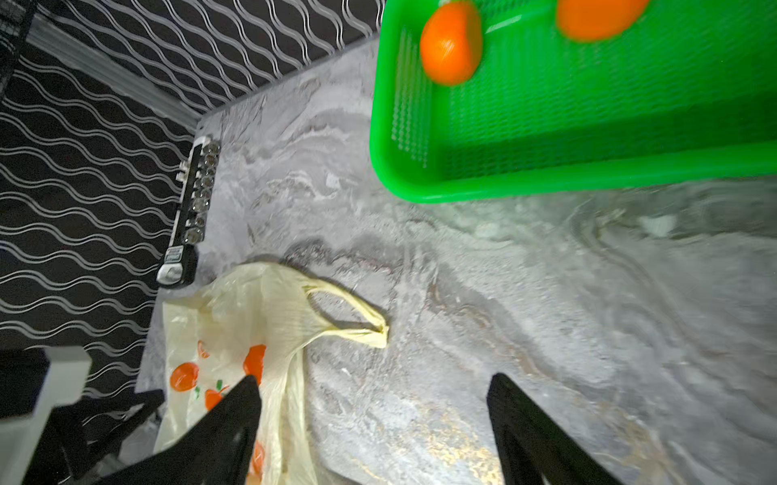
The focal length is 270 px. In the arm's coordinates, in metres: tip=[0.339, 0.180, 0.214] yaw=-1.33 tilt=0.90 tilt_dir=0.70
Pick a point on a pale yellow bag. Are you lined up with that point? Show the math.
Pale yellow bag: pixel (256, 302)
Going straight down, the gripper lands at: (479, 354)
Offset right in the picture: about -0.301 m
Offset up in the picture: about 0.055 m
Picture right, in the arm's axes = (cos(yaw), sin(yaw)) = (cos(-1.33), sin(-1.33)) = (0.238, -0.971)
Picture up, in the arm's axes = (-sin(yaw), cos(yaw)) = (0.971, 0.238)
Move = offset right * picture right + offset up * picture up = -0.301 * (0.238, -0.971) + 0.055 * (0.971, 0.238) = (-0.018, 0.305) m
Goal = tip + move = (0.339, 0.180) + (-0.018, 0.305) = (0.321, 0.485) m
Length of the move = sqrt((-0.018)^2 + 0.305^2) = 0.306 m
Lined up (within 0.02 m)? 0.306 >= 0.02, so no
